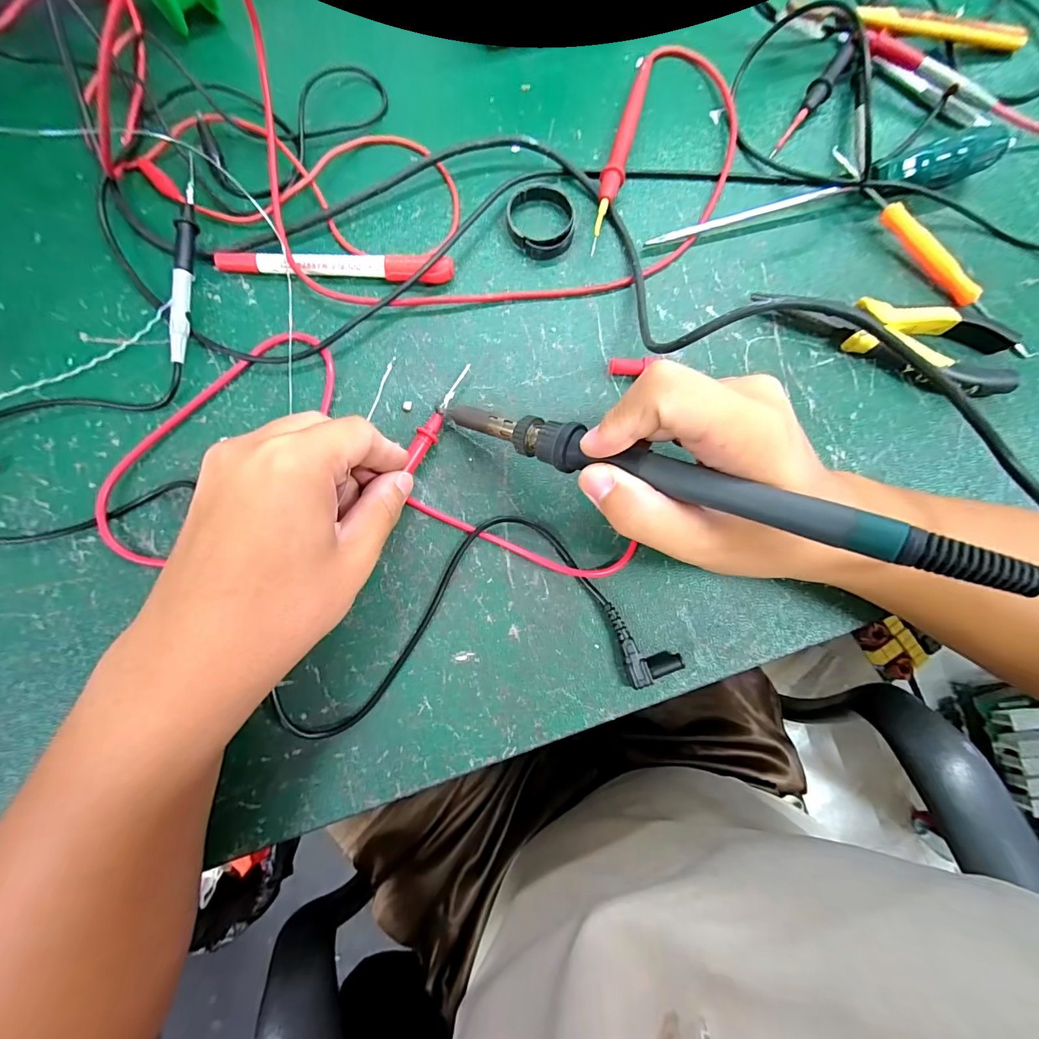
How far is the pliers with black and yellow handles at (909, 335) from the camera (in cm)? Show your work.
Edges: (777, 314), (1016, 345)
Real size ≈ 14.5 cm
Size in pixels = √((1016 - 777)² + (345 - 314)²) = 241 px
Focal length ≈ 440 px
Distance = focal length × real size / size in pixels = 440 × 14.5 / 241 = 26.5 cm
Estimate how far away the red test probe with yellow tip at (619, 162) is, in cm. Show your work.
Edges: (652, 64), (592, 246)
Real size ≈ 12.2 cm
Size in pixels = √((652 - 592)² + (246 - 64)²) = 192 px
Distance = focal length × real size / size in pixels = 440 × 12.2 / 192 = 28.0 cm
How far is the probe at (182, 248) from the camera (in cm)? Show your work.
Edges: (192, 156), (178, 366)
Real size ≈ 12.3 cm
Size in pixels = √((192 - 178)² + (366 - 156)²) = 210 px
Distance = focal length × real size / size in pixels = 440 × 12.3 / 210 = 25.8 cm
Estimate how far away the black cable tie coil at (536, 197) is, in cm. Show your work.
Edges: (540, 184), (540, 261)
Real size ≈ 4.7 cm
Size in pixels = 261 - 184 = 77 px
Distance = focal length × real size / size in pixels = 440 × 4.7 / 77 = 26.9 cm
